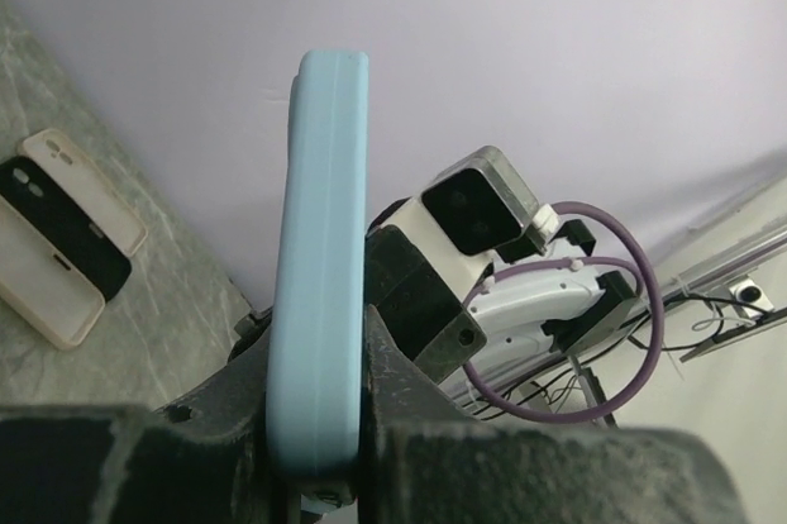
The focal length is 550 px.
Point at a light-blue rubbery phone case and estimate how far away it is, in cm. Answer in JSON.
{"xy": [316, 328], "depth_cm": 8.0}
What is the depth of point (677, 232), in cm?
85.5
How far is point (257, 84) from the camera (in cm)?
73.6
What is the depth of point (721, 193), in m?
0.84
